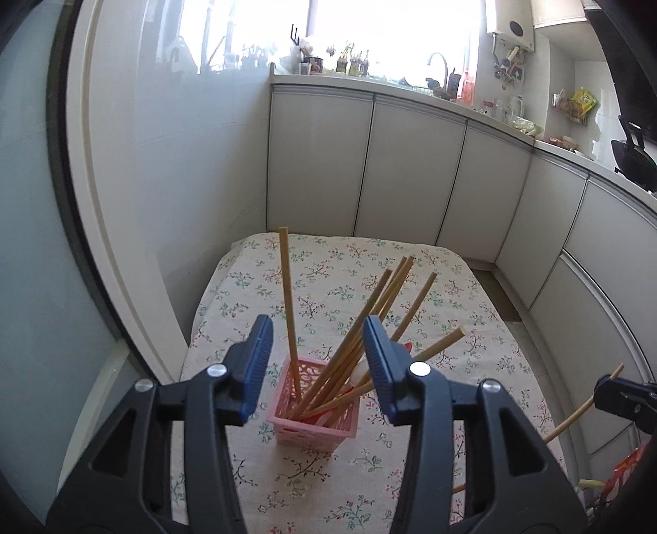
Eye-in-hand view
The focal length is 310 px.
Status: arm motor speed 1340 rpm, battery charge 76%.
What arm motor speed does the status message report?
The reported arm motor speed is 1340 rpm.

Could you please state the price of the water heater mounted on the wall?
The price of the water heater cannot be determined from the photo.

Camera distance of point (419,84)?
Approximately 1.034 m.

Point (281,304) or point (286,203): which one is farther away from the camera?
Point (286,203).

Could you estimate how far the pink basket at (315,431) is from the camera?
Approximately 0.174 m.

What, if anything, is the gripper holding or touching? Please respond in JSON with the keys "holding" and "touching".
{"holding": null, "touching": null}

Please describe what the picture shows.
The picture shows a kitchen seen past a dark gripper with blue fingertips, with wooden sticks standing in a small pink container on a floral cloth and a pale curved counter with cabinets behind it.

